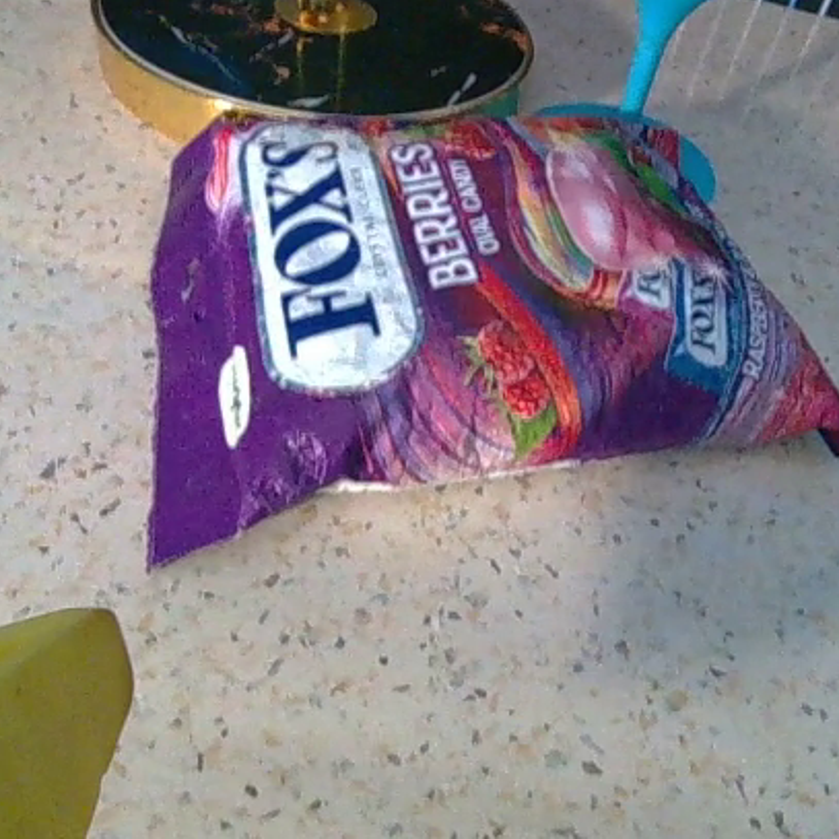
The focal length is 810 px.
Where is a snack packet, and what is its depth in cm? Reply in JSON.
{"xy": [398, 304], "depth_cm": 17.7}
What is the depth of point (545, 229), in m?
0.196
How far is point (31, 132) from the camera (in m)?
0.242
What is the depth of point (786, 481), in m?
0.201
